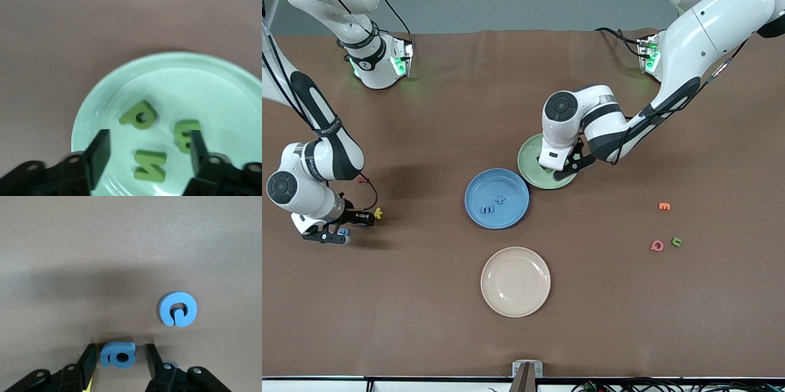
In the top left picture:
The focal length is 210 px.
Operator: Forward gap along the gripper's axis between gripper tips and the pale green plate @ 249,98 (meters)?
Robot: 0.020 m
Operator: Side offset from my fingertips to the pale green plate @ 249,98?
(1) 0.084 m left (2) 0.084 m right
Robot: (2) 0.084 m right
